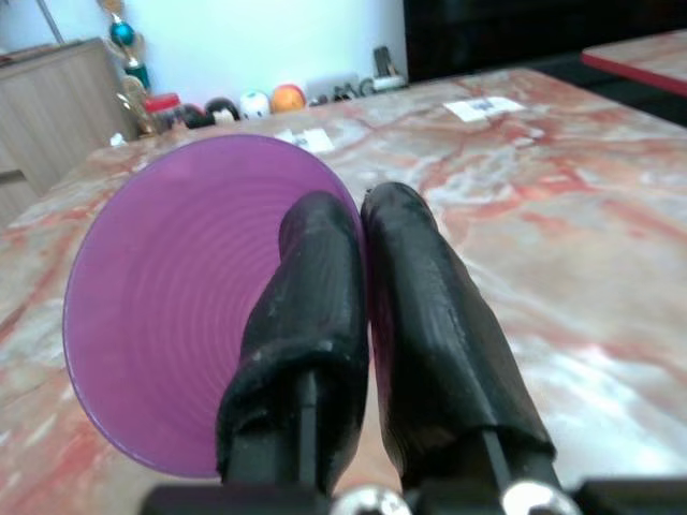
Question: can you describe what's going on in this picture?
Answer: two black gripper fingers are at the rim of a purple cup or bowl, with one finger inside it and the other outside. they're over a marbled red and cream tabletop, with a row of small items including an orange ball along the far edge. there's a pale wall and a wooden cabinet in the background.

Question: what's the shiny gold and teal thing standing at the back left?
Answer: it looks like a trophy.

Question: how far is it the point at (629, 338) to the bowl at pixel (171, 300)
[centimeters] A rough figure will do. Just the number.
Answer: 27

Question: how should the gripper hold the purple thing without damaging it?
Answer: pinch it gently by the rim, with one finger inside and one outside, since the wall looks thin.

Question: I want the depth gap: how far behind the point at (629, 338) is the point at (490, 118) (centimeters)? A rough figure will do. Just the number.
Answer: 38

